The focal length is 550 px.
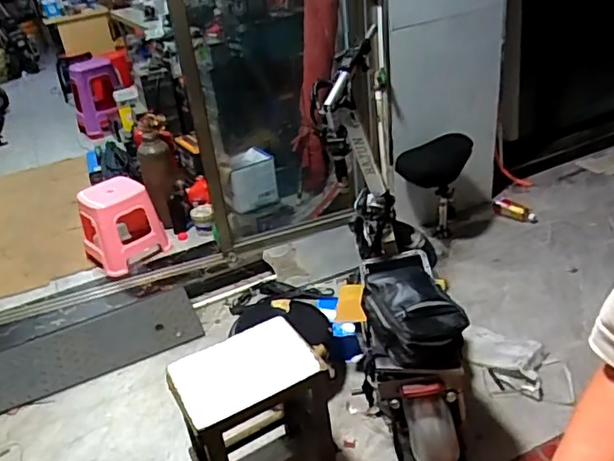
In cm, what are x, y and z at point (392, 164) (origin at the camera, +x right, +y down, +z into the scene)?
(35.3, -27.6, 231.8)

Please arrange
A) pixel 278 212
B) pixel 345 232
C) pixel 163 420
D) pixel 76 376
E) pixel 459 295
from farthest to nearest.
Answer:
pixel 278 212 > pixel 345 232 > pixel 459 295 > pixel 76 376 > pixel 163 420

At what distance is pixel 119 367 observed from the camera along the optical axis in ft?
6.198

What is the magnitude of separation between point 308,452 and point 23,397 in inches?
40.87

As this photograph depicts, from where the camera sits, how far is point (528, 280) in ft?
6.963

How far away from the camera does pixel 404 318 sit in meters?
1.257

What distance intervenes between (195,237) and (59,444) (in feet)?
3.558

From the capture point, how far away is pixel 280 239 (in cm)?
233.6

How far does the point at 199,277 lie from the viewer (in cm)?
220.8

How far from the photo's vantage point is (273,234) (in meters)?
2.349

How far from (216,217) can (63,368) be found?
3.001 ft

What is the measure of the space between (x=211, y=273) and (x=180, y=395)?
1051 millimetres

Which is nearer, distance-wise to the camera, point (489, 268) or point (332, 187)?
point (489, 268)

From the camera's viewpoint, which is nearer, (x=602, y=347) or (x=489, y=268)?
(x=602, y=347)

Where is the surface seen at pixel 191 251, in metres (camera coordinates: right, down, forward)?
(-0.514, 0.095, 2.383)

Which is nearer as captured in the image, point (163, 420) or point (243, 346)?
point (243, 346)

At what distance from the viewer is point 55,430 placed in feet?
5.447

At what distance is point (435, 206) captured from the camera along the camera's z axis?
2.379m

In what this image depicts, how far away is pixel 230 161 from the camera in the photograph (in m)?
2.272

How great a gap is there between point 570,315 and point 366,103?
42.11 inches

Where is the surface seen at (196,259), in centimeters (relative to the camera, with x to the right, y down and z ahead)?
(-47.9, 12.5, 231.3)

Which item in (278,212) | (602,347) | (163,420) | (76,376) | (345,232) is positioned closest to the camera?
(602,347)

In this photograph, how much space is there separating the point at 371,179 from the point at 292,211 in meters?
0.929
